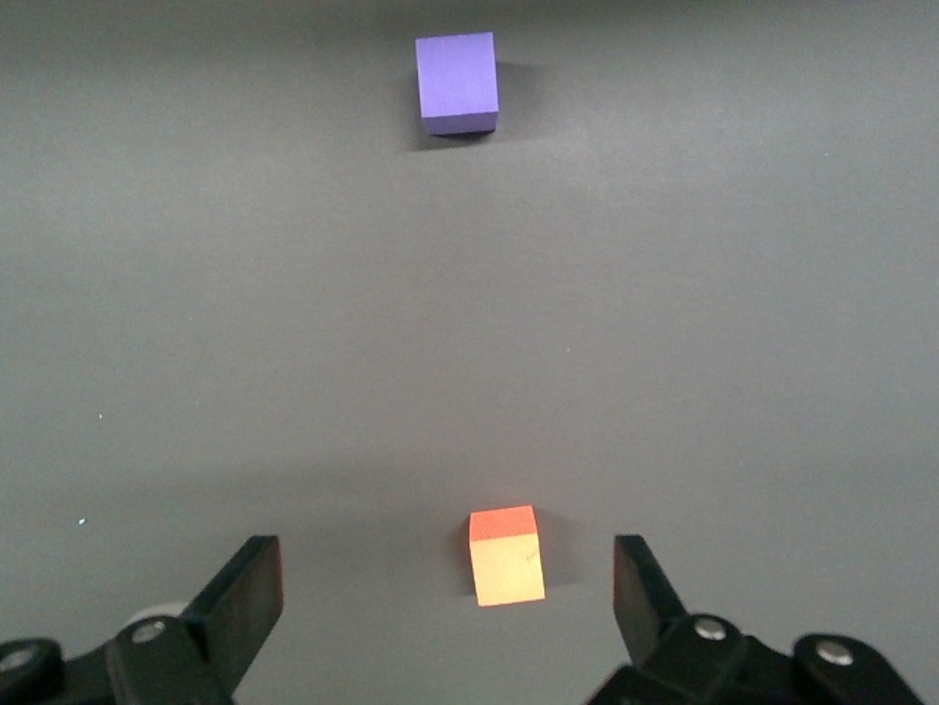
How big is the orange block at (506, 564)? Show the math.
True size ≈ 8.1 cm
Opposite edges: (500, 510), (511, 602)
Size in the image = √((511 - 500)² + (602 - 510)²) = 93 px
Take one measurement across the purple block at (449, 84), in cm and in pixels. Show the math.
True size ≈ 6.2 cm
Opposite edges: (418, 87), (496, 81)
Size in the image = √((496 - 418)² + (87 - 81)²) = 78 px
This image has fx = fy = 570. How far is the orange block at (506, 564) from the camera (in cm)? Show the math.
Distance = focal length × true size / size in the image = 570 × 8.1 / 93 = 49.6 cm
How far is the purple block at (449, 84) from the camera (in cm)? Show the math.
Distance = focal length × true size / size in the image = 570 × 6.2 / 78 = 45.3 cm
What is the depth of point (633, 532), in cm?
55.8
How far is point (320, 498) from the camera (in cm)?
55.7
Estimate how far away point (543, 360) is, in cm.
53.5
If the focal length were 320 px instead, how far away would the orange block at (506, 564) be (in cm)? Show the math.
Distance = focal length × true size / size in the image = 320 × 8.1 / 93 = 27.9 cm
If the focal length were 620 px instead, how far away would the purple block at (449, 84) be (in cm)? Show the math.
Distance = focal length × true size / size in the image = 620 × 6.2 / 78 = 49.3 cm
